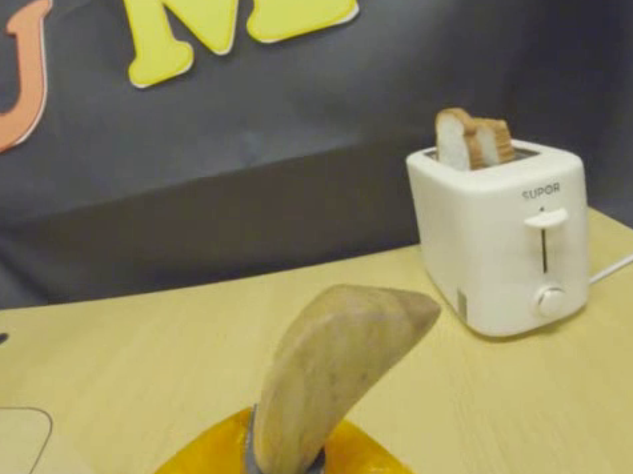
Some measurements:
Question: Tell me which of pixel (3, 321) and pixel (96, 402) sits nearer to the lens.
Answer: pixel (96, 402)

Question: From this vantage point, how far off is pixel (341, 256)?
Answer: 65.0 centimeters

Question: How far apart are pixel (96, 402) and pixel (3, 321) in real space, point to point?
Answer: 51.2 centimeters

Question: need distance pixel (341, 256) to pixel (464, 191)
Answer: 32.5 centimeters

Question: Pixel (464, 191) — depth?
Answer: 34.5 centimeters

